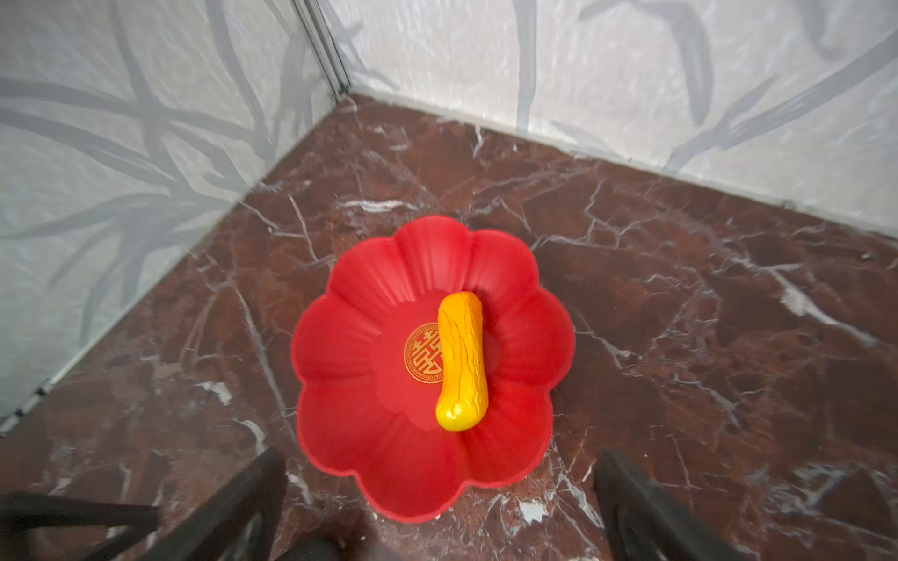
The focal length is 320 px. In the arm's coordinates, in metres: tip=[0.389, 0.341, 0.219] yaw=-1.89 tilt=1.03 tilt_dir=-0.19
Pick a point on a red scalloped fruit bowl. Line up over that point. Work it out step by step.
Red scalloped fruit bowl: pixel (372, 435)
Spot straight below the gripper: (481, 478)
Offset right in the picture ≈ -0.097 m
Offset up in the picture ≈ 0.032 m
Picture right, in the arm's axes = (cos(yaw), sin(yaw)) = (cos(-1.89), sin(-1.89)) = (-0.314, -0.949)
Picture up, in the arm's axes = (-sin(yaw), cos(yaw)) = (0.949, -0.314)
Move = offset right × picture right + offset up × picture up = -0.097 × (-0.314, -0.949) + 0.032 × (0.949, -0.314) = (0.061, 0.082) m
New position = tip + move = (0.389, 0.341) + (0.061, 0.082) = (0.450, 0.423) m
Length of the move = √(0.061² + 0.082²) = 0.102 m
Lined up before the move (within 0.02 m)? 0.102 ≥ 0.02, so no
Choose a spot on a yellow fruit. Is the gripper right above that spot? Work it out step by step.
Yellow fruit: pixel (463, 402)
Spot straight below the gripper: (481, 478)
Offset right in the picture ≈ -0.011 m
Offset up in the picture ≈ 0.050 m
Picture right, in the arm's axes = (cos(yaw), sin(yaw)) = (cos(-1.89), sin(-1.89)) = (-0.314, -0.949)
Picture up, in the arm's axes = (-sin(yaw), cos(yaw)) = (0.949, -0.314)
Move = offset right × picture right + offset up × picture up = -0.011 × (-0.314, -0.949) + 0.050 × (0.949, -0.314) = (0.051, -0.005) m
New position = tip + move = (0.389, 0.341) + (0.051, -0.005) = (0.440, 0.336) m
Length of the move = √(0.051² + (-0.005)²) = 0.051 m
Lined up (within 0.02 m)? 0.051 ≥ 0.02, so no
